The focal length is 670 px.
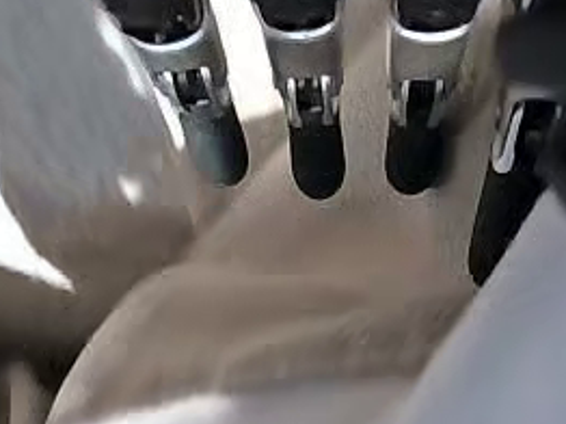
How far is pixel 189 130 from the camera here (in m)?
0.158

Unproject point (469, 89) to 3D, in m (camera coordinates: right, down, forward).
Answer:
(0.046, -0.029, 0.173)

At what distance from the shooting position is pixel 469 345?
105 millimetres

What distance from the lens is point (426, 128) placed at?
0.167 metres

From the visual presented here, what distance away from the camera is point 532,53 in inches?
2.54

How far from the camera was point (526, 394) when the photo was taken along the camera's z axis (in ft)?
0.329

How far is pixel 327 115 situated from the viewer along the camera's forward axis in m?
0.163

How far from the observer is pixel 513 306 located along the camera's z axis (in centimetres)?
10.2

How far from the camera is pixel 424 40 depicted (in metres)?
0.139

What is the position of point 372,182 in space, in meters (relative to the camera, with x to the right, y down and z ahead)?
(0.025, -0.008, 0.196)

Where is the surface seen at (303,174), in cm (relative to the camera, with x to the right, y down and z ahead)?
(0.5, -0.9, 18.0)

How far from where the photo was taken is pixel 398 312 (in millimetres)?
158
